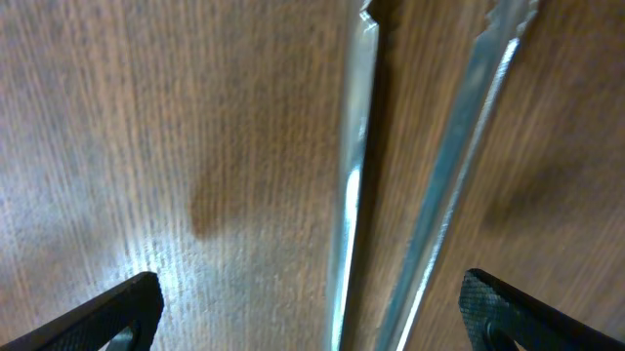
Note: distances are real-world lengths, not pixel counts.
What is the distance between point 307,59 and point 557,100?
0.239 feet

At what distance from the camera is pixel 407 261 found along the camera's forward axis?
113mm

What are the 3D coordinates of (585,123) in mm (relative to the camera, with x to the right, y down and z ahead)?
(81, -16, 93)

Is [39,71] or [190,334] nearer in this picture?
[39,71]

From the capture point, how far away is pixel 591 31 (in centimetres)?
8.3

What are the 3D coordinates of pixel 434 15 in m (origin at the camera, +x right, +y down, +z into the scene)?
(0.031, -0.042, 0.081)

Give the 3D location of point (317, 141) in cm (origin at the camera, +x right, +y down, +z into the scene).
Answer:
(0.1, -1.0, 9.5)

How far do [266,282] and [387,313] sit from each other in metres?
0.049

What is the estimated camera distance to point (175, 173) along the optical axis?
0.098 m

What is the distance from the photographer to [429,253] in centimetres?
11.2

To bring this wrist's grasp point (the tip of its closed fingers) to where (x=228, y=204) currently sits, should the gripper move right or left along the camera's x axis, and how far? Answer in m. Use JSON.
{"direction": "left", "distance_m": 0.027}

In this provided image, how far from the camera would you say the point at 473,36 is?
8.3 cm

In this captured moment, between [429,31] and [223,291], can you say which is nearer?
[429,31]

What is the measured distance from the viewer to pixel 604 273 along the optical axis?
4.59 inches

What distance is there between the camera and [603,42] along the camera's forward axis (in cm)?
8.4

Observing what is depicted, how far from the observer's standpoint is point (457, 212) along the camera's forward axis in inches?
4.13

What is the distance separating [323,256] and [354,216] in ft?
0.063

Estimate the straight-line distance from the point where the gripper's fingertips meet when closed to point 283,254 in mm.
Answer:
19

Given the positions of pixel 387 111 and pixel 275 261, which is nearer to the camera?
pixel 387 111

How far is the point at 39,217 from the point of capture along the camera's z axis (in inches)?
4.08

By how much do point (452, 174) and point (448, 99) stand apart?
2.4 cm

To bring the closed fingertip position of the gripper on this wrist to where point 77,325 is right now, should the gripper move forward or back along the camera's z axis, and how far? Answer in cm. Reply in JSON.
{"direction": "back", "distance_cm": 3.2}

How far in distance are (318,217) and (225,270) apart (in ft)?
0.131

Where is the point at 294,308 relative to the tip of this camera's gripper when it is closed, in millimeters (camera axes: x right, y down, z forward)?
(-6, 17, 26)
